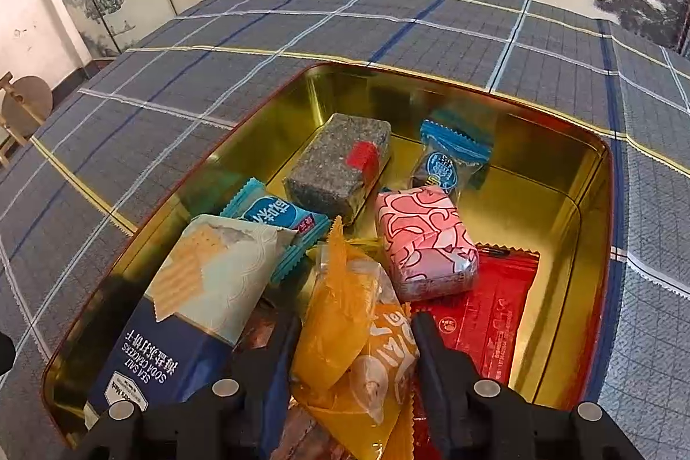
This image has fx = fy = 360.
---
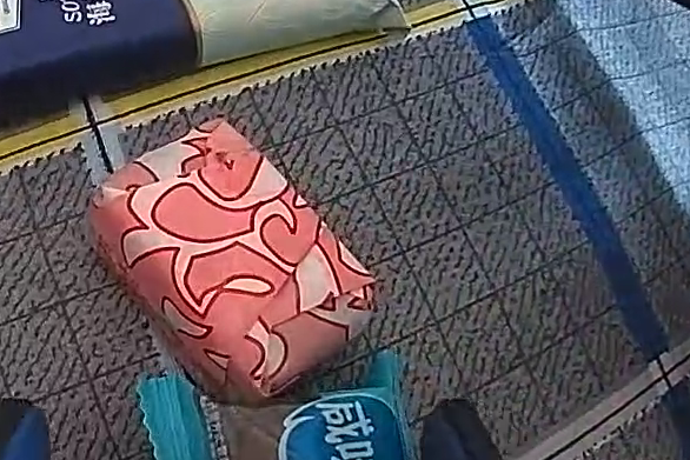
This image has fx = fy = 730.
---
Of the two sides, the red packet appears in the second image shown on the left.
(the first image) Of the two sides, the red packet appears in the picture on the right.
